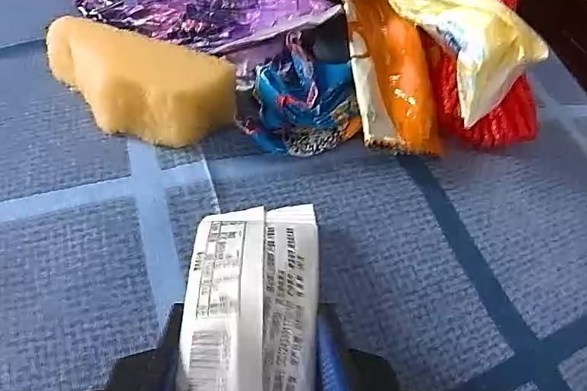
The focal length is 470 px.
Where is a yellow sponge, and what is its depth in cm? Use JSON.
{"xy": [159, 92], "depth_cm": 15.2}
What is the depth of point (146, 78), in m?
0.153
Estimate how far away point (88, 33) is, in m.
0.166
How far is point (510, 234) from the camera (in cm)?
15.7
